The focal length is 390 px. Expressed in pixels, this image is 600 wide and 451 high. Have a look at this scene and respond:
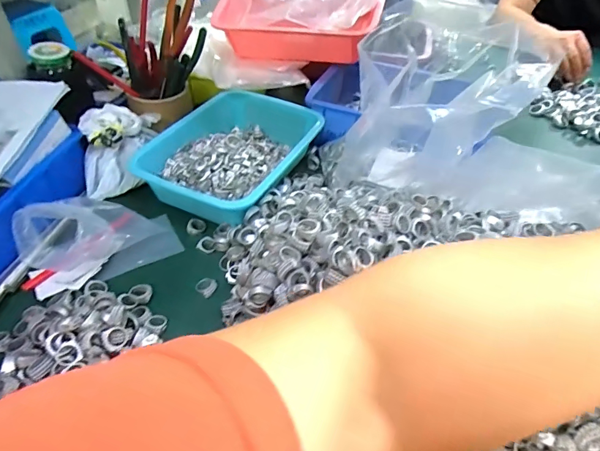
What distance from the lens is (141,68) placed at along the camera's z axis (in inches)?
23.31

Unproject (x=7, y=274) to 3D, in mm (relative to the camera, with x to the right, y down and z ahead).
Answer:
(-347, 58, 467)

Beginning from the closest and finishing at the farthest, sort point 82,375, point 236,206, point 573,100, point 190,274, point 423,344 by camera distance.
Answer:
point 82,375 < point 423,344 < point 236,206 < point 190,274 < point 573,100

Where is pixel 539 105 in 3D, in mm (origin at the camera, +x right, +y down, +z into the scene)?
(478, -241, 789)

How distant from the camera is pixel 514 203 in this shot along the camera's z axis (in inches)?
20.56

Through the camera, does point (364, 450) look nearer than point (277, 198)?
Yes

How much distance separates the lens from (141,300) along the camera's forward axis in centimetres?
44.9

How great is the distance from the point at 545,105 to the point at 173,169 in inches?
28.50

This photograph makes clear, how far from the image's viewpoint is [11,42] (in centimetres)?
51.4

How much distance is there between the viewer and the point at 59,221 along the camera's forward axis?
0.523 metres

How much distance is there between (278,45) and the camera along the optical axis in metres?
0.738

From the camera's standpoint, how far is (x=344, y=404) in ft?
0.429

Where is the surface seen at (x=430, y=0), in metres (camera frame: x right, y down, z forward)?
(0.286, -0.491, 0.863)

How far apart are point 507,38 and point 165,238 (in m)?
0.861

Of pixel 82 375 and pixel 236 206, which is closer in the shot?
pixel 82 375

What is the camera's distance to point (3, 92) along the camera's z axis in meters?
0.515

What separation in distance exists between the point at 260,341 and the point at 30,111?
1.905ft

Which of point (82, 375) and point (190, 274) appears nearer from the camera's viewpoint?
point (82, 375)

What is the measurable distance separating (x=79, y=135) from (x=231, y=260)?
0.292 meters

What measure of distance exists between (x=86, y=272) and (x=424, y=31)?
806 mm

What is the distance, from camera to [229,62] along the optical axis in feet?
2.386

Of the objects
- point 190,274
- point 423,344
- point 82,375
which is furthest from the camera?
point 190,274

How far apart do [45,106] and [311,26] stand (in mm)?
452
